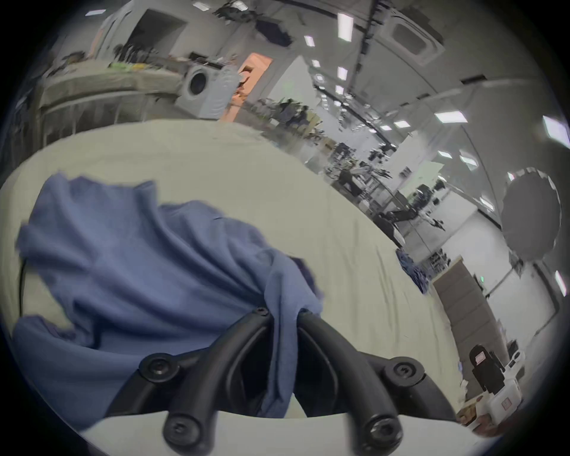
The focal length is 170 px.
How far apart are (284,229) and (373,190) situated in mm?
4367

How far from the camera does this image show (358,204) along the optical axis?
3555mm

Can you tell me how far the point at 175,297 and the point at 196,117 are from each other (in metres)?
2.598

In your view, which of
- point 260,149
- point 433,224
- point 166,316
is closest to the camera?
point 166,316

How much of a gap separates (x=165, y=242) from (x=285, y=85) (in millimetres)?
7655

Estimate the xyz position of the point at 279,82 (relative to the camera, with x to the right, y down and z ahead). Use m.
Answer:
(-0.221, -5.715, 4.922)

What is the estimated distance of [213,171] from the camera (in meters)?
0.346

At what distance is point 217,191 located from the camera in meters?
0.307

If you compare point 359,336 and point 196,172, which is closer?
point 359,336

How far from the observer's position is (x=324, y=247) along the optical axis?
1.297 feet

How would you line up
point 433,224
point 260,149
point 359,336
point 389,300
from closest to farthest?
point 359,336 < point 389,300 < point 260,149 < point 433,224

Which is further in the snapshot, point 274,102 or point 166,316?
point 274,102

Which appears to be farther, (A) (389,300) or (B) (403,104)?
(B) (403,104)

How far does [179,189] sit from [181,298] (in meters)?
0.201

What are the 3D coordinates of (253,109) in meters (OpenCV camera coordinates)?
(-1.202, -4.620, 5.369)

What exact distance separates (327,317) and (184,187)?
1.079 feet

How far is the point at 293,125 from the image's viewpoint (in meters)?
6.026

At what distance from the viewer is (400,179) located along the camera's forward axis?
5.007 meters

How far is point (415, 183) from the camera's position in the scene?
328.1 cm

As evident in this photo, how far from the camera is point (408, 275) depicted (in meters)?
0.726

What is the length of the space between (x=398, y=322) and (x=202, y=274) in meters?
0.494

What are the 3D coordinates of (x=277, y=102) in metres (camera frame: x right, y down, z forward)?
(-0.315, -5.138, 5.586)

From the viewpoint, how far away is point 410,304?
49.0 centimetres
